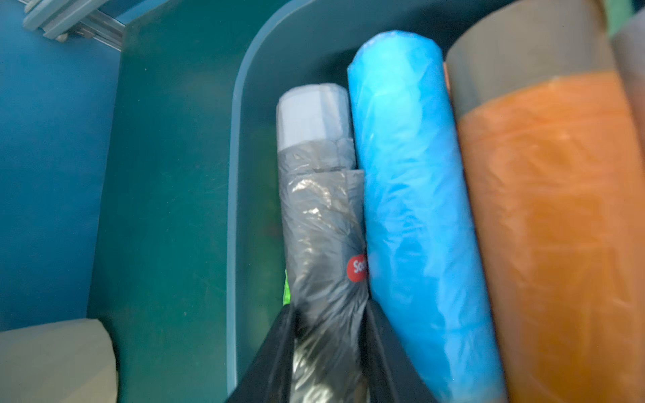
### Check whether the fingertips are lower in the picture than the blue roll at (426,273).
yes

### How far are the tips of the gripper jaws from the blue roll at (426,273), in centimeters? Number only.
4.6

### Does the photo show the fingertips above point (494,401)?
yes

